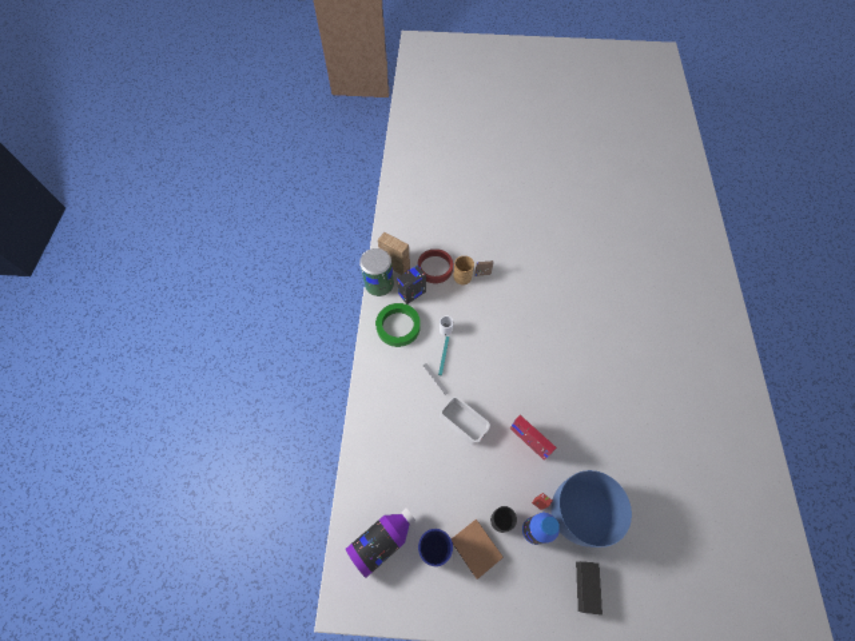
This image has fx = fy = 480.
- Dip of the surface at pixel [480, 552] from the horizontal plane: 0°
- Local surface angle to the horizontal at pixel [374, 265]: 2°
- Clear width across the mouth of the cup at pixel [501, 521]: 4.4 cm
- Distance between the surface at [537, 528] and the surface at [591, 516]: 17.6 cm
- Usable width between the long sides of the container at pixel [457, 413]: 4.7 cm
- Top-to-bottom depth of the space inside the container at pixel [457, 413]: 2.8 cm
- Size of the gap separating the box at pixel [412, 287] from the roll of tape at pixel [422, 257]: 1.7 cm
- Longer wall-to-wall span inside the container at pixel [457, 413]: 9.7 cm
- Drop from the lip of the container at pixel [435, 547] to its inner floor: 8.1 cm
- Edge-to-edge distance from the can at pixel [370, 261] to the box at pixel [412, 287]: 2.1 cm
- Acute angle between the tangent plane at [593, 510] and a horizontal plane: 0°
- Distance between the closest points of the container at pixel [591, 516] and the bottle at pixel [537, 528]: 1.1 cm
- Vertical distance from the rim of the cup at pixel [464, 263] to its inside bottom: 5.6 cm
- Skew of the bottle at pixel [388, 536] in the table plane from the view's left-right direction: 40°
